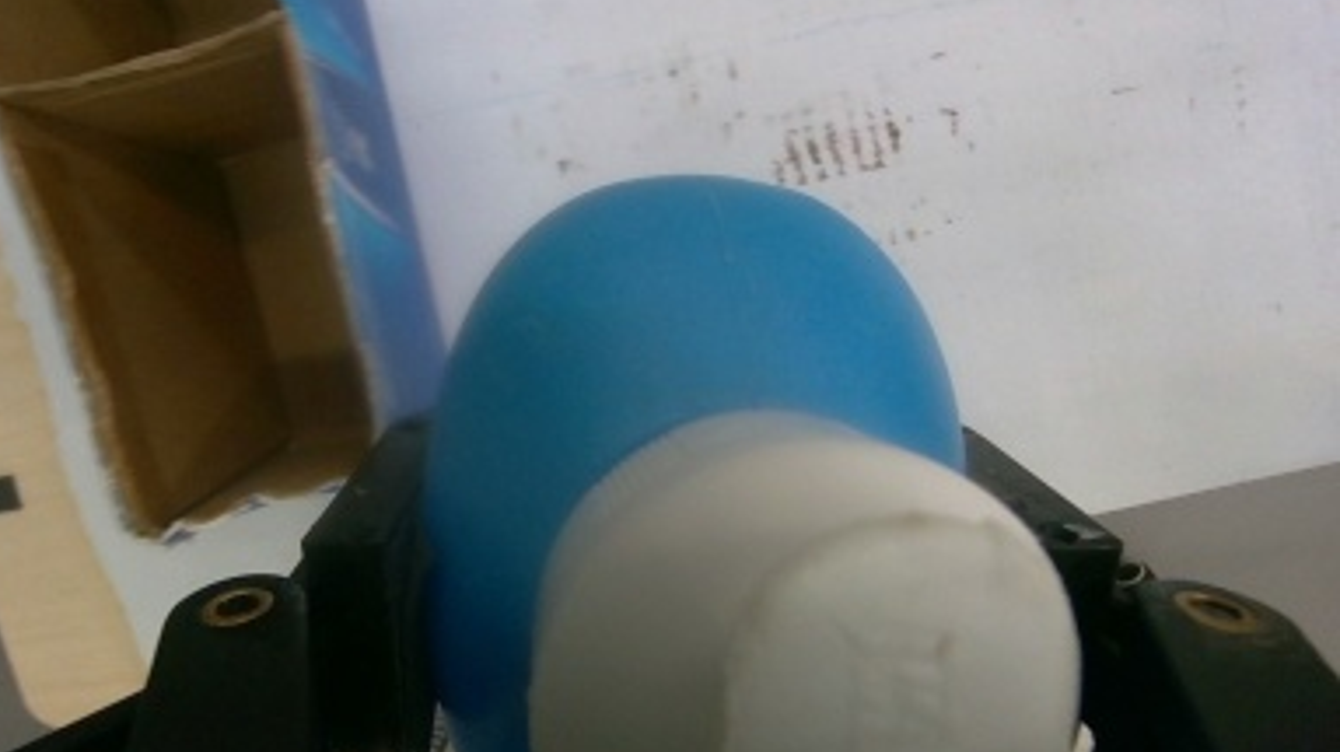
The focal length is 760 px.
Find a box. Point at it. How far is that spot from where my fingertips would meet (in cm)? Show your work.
Where the fingertips would meet: pixel (663, 456), depth ≈ 11.4 cm
Box: pixel (246, 379), depth ≈ 37.2 cm
Forward = object depth - fingertip depth = 37.2 - 11.4 = 25.8 cm
Right of the fingertips ≈ -18.3 cm
Down from the fingertips ≈ -2.1 cm
Total distance = √(forward² + right² + down²) = √(25.8² + (-18.3)² + (-2.1)²) = 31.7 cm
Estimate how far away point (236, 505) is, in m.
0.280
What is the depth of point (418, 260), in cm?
39.4
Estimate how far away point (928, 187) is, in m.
0.418
